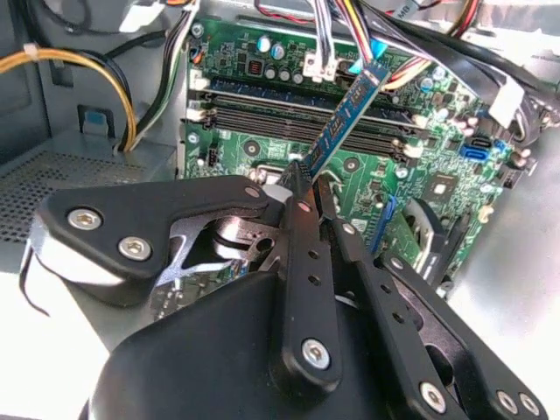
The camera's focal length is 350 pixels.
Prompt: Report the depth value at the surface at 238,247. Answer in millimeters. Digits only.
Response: 116

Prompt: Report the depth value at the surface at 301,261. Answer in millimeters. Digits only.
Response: 92

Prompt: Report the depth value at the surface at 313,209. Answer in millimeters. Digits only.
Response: 127

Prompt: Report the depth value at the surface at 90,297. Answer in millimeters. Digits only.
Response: 72

